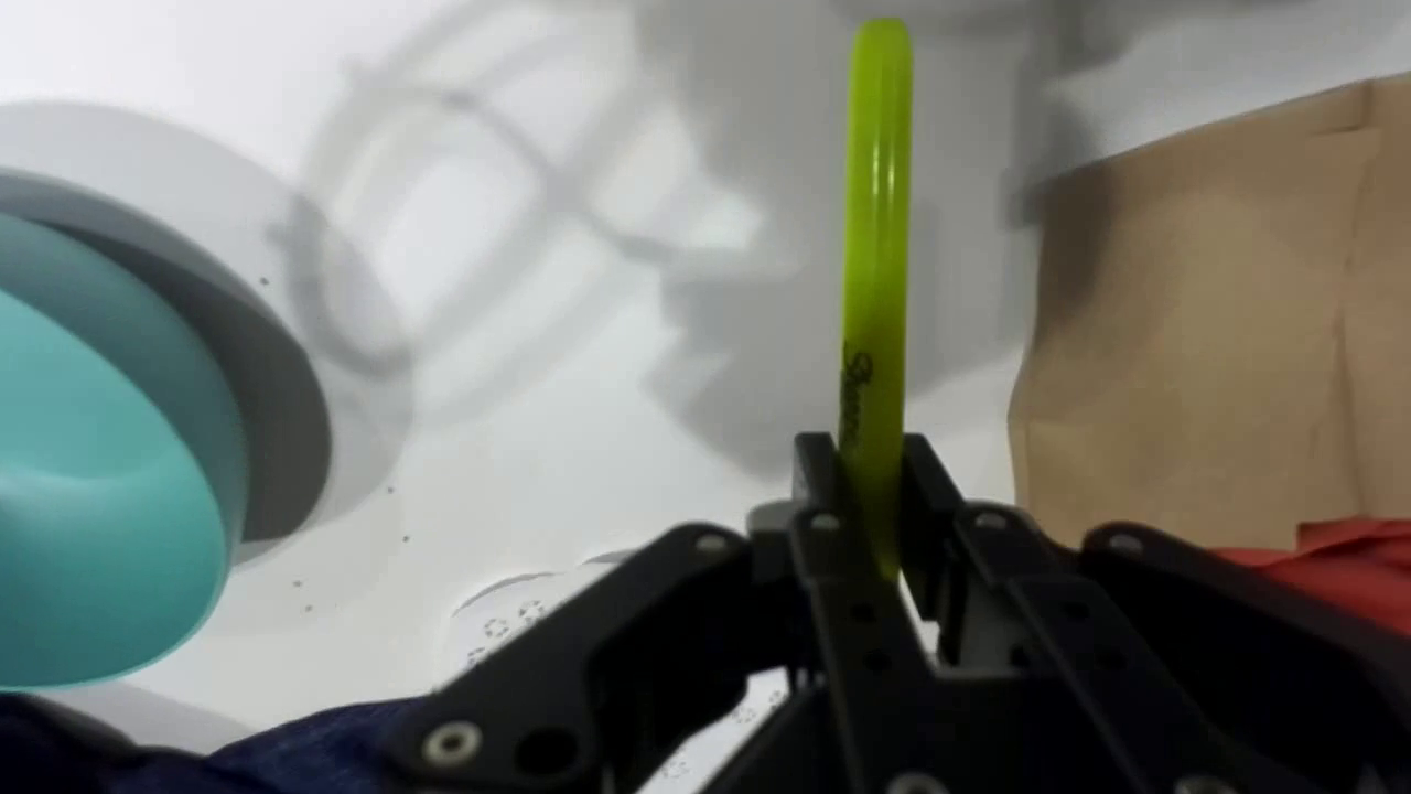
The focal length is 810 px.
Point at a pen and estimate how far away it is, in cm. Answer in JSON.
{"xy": [878, 222], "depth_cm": 14.4}
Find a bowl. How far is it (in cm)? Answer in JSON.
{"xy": [100, 475], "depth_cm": 30.7}
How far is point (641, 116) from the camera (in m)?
0.254
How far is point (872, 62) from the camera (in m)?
0.141
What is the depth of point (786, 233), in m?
0.280
